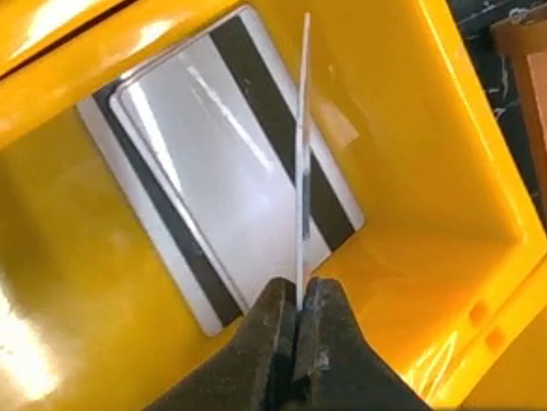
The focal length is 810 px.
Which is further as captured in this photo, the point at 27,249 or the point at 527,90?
the point at 527,90

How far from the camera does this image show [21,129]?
152 mm

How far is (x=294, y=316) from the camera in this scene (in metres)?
0.121

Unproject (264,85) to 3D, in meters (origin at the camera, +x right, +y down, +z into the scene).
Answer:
(-0.002, -0.039, 0.262)

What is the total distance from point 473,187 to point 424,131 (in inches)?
0.83

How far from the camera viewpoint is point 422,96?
220mm

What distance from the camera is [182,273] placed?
0.254m

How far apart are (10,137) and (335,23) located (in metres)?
0.110

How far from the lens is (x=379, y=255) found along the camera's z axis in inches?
10.40

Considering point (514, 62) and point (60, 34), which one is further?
point (514, 62)

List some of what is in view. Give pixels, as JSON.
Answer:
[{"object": "thin pale credit card", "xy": [303, 144]}]

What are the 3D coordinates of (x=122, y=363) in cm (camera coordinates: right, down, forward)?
(-4.4, 4.7, 24.7)

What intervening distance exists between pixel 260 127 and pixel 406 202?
5.3 cm

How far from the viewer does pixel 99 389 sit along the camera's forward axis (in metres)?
0.243

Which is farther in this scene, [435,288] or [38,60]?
[435,288]

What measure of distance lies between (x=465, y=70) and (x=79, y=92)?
104 millimetres

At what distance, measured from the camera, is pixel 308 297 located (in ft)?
0.427

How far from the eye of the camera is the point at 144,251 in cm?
24.8
